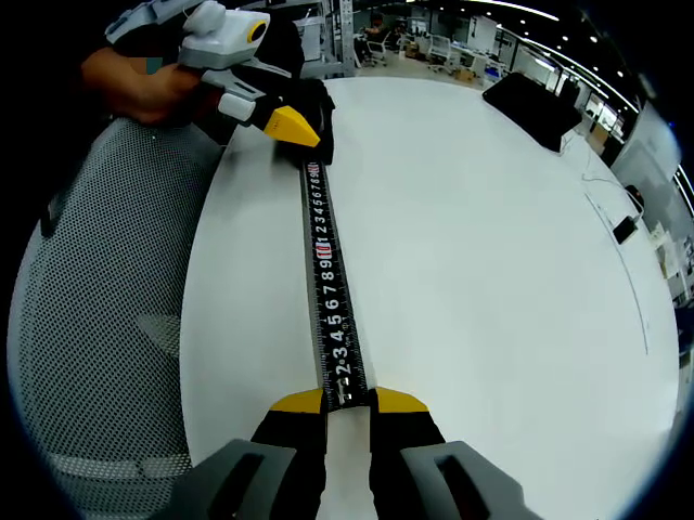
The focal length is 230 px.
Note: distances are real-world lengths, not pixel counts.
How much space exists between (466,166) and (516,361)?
0.204 m

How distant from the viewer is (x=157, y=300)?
158 mm

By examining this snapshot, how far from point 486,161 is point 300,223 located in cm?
22.8

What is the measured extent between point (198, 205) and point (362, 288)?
0.234m

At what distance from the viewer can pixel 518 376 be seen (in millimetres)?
120

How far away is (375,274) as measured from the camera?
0.160 metres

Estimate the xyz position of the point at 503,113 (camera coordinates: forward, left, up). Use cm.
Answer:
(31.1, -32.6, 33.9)

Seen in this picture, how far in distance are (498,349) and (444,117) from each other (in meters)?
0.325

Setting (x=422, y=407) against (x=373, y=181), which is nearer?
(x=422, y=407)

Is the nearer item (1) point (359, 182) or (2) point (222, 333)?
(2) point (222, 333)

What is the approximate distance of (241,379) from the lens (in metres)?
0.130

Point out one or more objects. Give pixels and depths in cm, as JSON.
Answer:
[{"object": "blade", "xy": [326, 277], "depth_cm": 14.2}]

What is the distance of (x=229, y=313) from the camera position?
15.1 cm

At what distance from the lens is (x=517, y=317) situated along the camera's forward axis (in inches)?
5.47

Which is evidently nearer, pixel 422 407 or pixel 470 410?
pixel 422 407

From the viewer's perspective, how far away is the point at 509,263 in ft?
0.521

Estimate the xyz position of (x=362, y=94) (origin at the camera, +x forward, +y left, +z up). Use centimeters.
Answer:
(32.7, -2.5, 32.8)

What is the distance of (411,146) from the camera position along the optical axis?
22.8 centimetres
